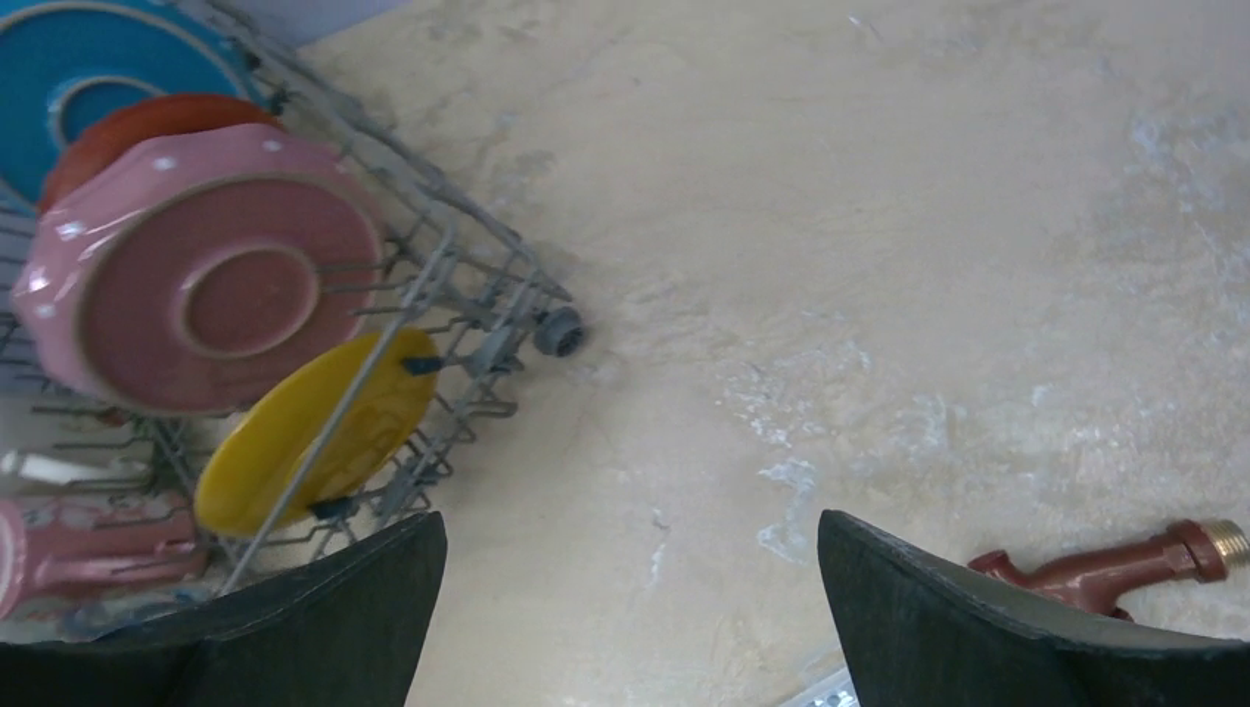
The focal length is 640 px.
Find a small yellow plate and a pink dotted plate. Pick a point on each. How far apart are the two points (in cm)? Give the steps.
Small yellow plate: at (254, 464), depth ≈ 30.0 cm
Pink dotted plate: at (176, 308), depth ≈ 33.9 cm
Gap in the image plane ≈ 10.2 cm
Depth gap = 33.9 − 30.0 = 3.9 cm
Total distance = √(gap in the image plane² + depth gap²) = √(10.2² + 3.9²) = 10.9 cm
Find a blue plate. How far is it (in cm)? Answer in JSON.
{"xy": [98, 55], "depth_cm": 43.2}
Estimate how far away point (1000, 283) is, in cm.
34.0
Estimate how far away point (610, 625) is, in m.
0.407
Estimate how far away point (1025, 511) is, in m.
0.322
